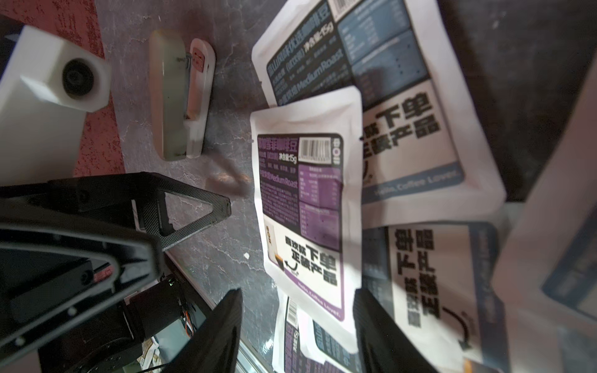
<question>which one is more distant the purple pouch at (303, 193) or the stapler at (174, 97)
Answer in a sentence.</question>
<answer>Depth comparison of the purple pouch at (303, 193) and the stapler at (174, 97): the farther is the stapler.</answer>
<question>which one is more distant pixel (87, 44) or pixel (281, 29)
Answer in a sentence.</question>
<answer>Depth comparison of pixel (87, 44) and pixel (281, 29): the farther is pixel (87, 44).</answer>
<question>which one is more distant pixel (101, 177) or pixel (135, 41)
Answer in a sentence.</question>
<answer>Depth comparison of pixel (101, 177) and pixel (135, 41): the farther is pixel (135, 41).</answer>
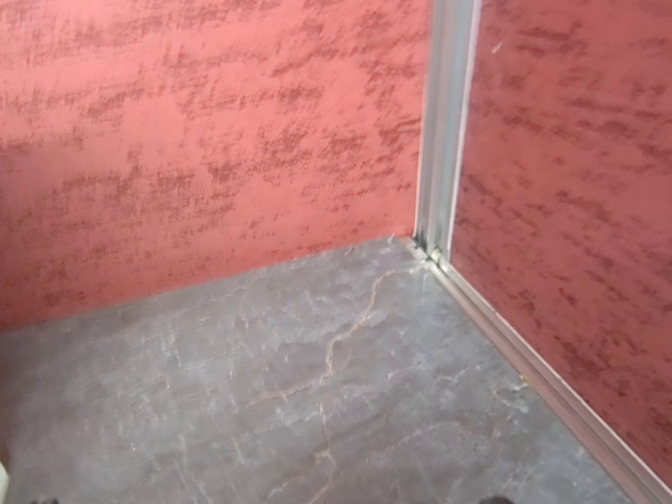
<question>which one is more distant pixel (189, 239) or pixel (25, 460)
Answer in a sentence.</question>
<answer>Depth comparison of pixel (189, 239) and pixel (25, 460): the farther is pixel (189, 239).</answer>
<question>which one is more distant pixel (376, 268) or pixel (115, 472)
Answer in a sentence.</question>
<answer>Depth comparison of pixel (376, 268) and pixel (115, 472): the farther is pixel (376, 268).</answer>
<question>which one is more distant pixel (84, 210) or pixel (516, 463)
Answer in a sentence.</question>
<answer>Depth comparison of pixel (84, 210) and pixel (516, 463): the farther is pixel (84, 210).</answer>
